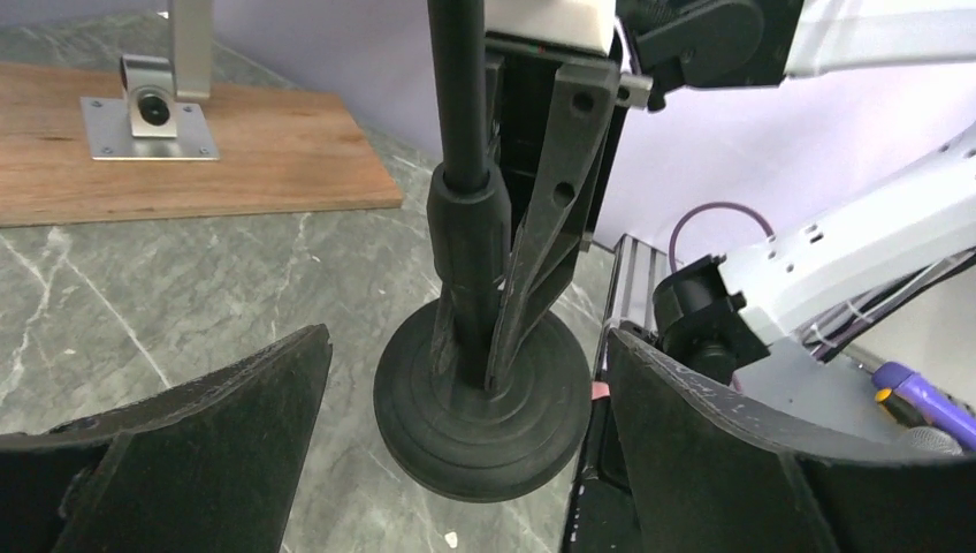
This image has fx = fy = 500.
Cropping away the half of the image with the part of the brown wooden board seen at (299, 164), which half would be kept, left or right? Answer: Right.
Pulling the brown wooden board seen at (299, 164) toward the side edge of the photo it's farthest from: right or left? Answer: Right.
